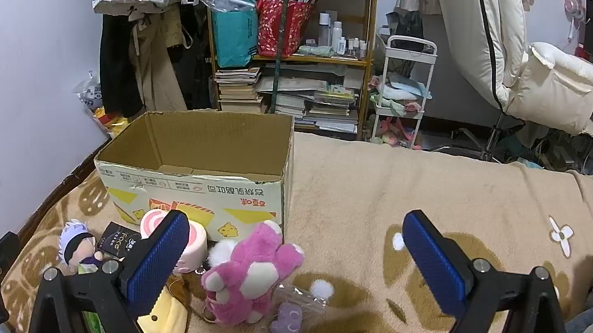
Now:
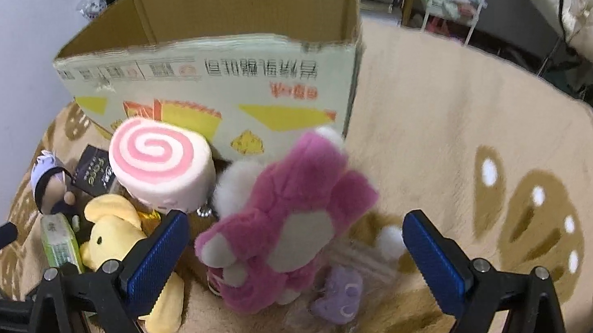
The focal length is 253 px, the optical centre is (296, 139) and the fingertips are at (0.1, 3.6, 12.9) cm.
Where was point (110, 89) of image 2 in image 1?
[142, 189]
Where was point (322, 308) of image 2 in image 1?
[276, 326]
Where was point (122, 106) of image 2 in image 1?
[148, 201]
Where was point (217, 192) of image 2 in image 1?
[210, 256]
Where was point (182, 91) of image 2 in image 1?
[192, 198]
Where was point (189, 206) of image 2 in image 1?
[191, 267]
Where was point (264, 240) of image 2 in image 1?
[239, 276]
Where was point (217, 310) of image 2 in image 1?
[208, 332]
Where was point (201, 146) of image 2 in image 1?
[201, 231]
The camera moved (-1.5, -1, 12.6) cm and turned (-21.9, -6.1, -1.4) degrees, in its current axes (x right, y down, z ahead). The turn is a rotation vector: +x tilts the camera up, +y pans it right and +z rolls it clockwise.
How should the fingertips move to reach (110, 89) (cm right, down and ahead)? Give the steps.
In image 1: (142, 189)
Lens distortion: too large to triangulate
Depth ~ 14.7 cm
Right of the camera ~ -13.8 cm
Down from the camera ~ -3.7 cm
Offset = (right, down, depth) - fingertips = (-13.8, -3.7, 14.7) - (0.1, 3.6, 12.9) = (-13.9, -7.3, 1.8) cm
Would closing now pinch that exact spot? no
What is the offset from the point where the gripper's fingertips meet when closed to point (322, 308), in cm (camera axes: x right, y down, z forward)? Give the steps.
In image 1: (276, 326)
Lens distortion: too large to triangulate
Depth ~ 13.7 cm
Right of the camera ~ 1.7 cm
Down from the camera ~ 11.0 cm
Offset = (right, down, depth) - fingertips = (1.7, 11.0, 13.7) - (0.1, 3.6, 12.9) = (1.6, 7.4, 0.8) cm
Would closing now pinch that exact spot? no
